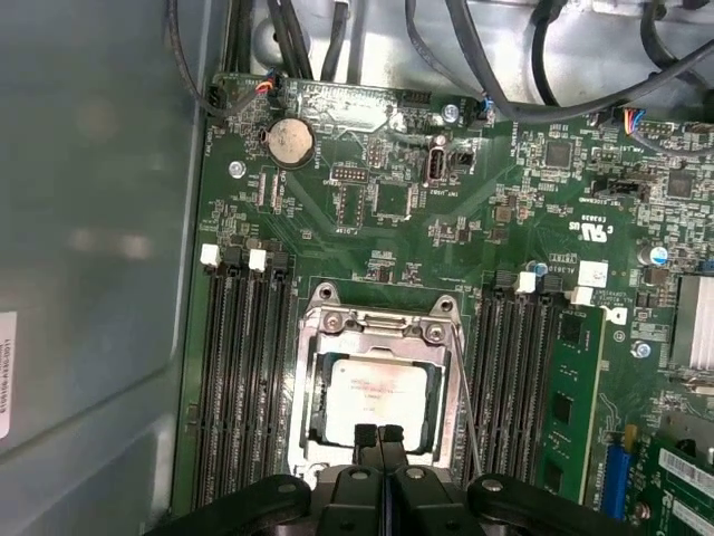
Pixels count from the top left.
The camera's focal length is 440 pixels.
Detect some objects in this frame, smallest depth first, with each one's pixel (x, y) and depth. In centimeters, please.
black cable: [471, 46]; 15.3 cm
green expansion card: [671, 491]; 17.0 cm
black cable: [205, 105]; 18.0 cm
black cable: [637, 136]; 18.5 cm
black cable: [654, 47]; 18.9 cm
silver heatsink: [693, 344]; 19.2 cm
green expansion card: [351, 243]; 20.3 cm
black cable: [538, 61]; 20.4 cm
black cable: [292, 25]; 20.9 cm
black cable: [288, 54]; 21.1 cm
black cable: [231, 46]; 21.3 cm
black cable: [334, 47]; 21.3 cm
black cable: [244, 58]; 21.5 cm
black cable: [417, 42]; 21.5 cm

